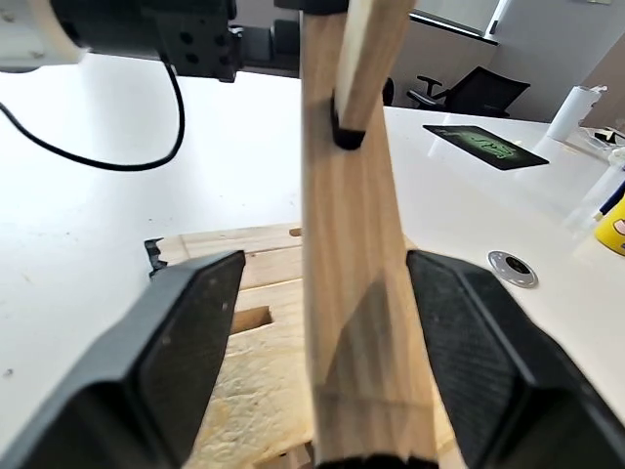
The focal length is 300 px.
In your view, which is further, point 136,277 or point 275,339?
point 136,277

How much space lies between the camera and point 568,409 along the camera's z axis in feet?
0.156

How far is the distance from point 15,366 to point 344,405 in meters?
0.192

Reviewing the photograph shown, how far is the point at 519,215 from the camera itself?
0.477 m

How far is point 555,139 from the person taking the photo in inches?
41.07

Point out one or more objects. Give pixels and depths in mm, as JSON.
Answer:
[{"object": "leg", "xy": [355, 294], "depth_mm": 94}]

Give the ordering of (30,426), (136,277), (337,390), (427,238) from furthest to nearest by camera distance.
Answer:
(427,238) > (136,277) > (337,390) > (30,426)

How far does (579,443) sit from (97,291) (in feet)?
0.828

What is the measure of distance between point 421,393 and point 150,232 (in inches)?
10.01

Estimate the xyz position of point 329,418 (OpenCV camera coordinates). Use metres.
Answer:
(0.003, 0.046, 0.081)

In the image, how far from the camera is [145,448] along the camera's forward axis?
59 millimetres

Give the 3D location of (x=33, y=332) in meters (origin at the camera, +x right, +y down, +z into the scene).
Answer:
(-0.171, 0.051, 0.177)

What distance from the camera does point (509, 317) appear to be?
0.061 m

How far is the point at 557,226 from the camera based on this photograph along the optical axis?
0.482m

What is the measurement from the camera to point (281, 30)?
200 mm

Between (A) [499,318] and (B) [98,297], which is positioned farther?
(B) [98,297]

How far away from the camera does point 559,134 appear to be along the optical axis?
1.032 m

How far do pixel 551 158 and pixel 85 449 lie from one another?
106.7 centimetres
